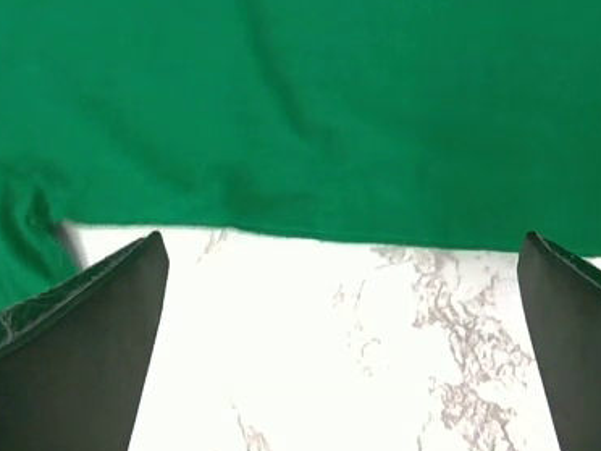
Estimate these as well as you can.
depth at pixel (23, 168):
31.0 cm
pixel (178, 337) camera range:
29.9 cm
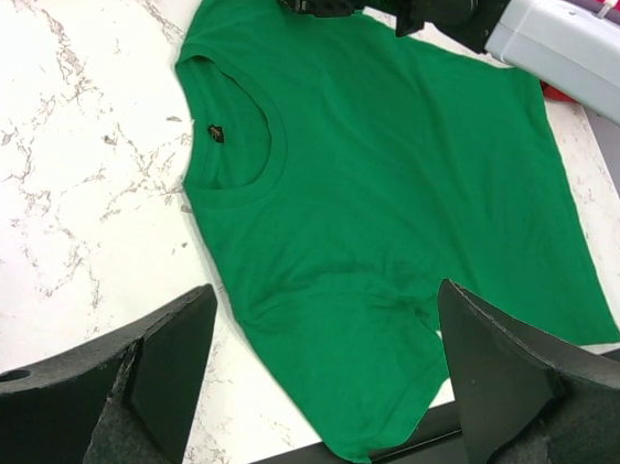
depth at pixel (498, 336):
9.4 cm
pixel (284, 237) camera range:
41.1 cm
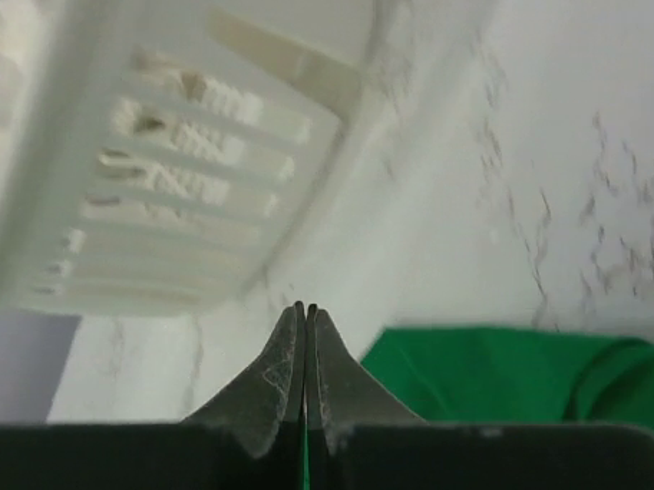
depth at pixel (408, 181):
27.3 cm
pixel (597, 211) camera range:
20.0 cm
